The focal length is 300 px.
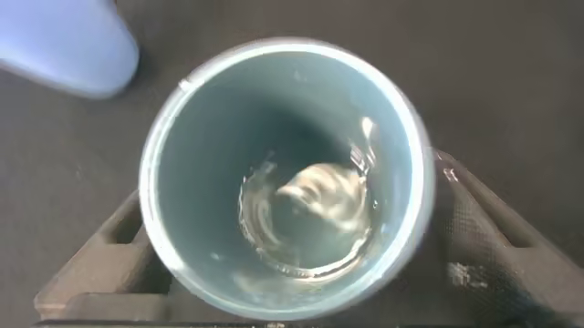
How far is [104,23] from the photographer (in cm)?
18.9

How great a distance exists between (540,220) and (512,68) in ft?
0.280

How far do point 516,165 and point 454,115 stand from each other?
4.0cm

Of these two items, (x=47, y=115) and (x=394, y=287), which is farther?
(x=47, y=115)

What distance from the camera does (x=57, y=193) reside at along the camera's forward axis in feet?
0.671

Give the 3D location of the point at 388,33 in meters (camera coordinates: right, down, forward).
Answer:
(0.063, -0.085, 0.187)

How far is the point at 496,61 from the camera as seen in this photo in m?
0.170

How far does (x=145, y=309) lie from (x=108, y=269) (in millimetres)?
18

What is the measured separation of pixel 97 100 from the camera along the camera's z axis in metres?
0.218

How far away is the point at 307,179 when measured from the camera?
142mm

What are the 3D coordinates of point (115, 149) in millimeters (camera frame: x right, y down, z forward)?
(-120, -12, 203)

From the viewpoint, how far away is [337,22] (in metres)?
0.197

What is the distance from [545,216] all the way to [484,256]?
94mm

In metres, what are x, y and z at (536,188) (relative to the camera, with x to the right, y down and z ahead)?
(0.125, 0.011, 0.149)

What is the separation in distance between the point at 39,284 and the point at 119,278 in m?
0.173

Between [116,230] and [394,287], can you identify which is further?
[394,287]

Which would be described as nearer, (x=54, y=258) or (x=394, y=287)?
(x=394, y=287)

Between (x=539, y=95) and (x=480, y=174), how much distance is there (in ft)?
0.187

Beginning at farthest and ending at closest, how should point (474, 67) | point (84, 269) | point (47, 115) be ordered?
point (47, 115) > point (474, 67) > point (84, 269)

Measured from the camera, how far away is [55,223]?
0.652ft

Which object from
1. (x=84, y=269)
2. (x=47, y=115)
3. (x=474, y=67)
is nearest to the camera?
(x=84, y=269)

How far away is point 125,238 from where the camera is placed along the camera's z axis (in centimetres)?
8.9

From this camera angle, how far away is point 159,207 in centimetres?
8.2
